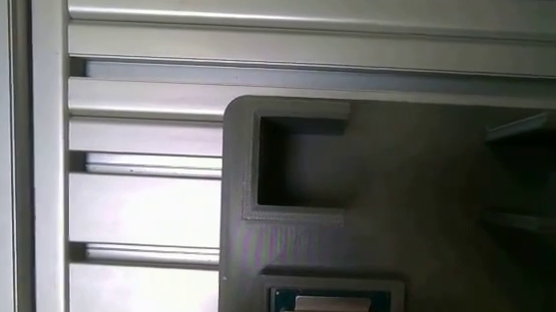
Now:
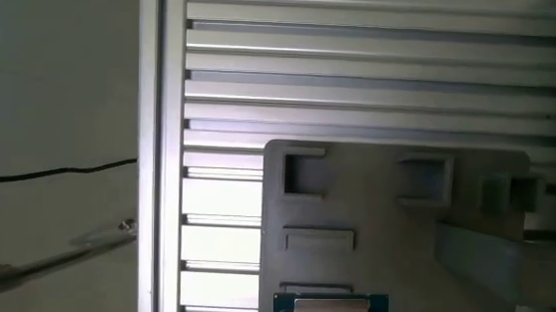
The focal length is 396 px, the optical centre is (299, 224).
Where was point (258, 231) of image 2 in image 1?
[214, 274]
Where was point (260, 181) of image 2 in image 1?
[216, 178]
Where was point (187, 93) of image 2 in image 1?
[73, 6]
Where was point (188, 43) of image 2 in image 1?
out of view
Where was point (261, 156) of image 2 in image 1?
[217, 130]
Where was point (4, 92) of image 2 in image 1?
out of view
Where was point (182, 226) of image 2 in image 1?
[72, 264]
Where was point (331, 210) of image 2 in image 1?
[355, 235]
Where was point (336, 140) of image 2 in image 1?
[364, 97]
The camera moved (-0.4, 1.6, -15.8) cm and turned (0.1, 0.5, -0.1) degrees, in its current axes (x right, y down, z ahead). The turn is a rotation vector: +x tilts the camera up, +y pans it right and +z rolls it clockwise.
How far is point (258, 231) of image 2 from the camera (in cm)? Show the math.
Match in image 1: (214, 274)
Lens distortion: small
Corrected for the turn = (214, 274) rotated by (-0.1, -0.5, 0.1) degrees = (210, 275)
Disparity in x = 210 − 258 = -48 px
Pixels from centre = 210 − 299 = -89 px
Depth = (focal length × move right − pixels from centre × move ahead) / disparity = (396 × (-0.4) − (-89) × (-15.8)) / (-48) = (-158.4 − 1406.2) / (-48) = -1564.6 / (-48) = 32.6 cm
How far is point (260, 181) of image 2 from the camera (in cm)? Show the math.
Match in image 1: (216, 178)
Lens distortion: small
Corrected for the turn = (216, 178) rotated by (-0.1, -0.5, 0.1) degrees = (212, 178)
Disparity in x = 212 − 260 = -48 px
Pixels from centre = 212 − 299 = -87 px
Depth = (focal length × move right − pixels from centre × move ahead) / disparity = (396 × (-0.4) − (-87) × (-15.8)) / (-48) = (-158.4 − 1374.6) / (-48) = -1533 / (-48) = 31.9 cm
